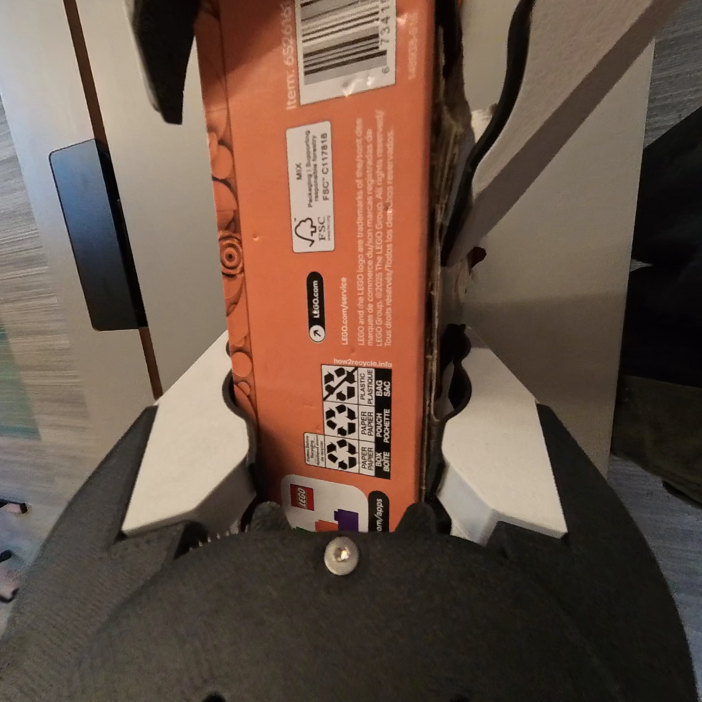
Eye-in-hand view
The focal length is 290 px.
[request] Let me know the depth of point x=377, y=681.
[reply] Approx. 0.038 m
[request] nearer the camera? point x=622, y=627 or point x=357, y=299
[reply] Point x=622, y=627
[request] Which one is farther, camera-wise: point x=534, y=256 or point x=221, y=426?
[reply] Point x=534, y=256
[request] Camera-to-point x=23, y=432 range?
[reply] Approx. 1.923 m
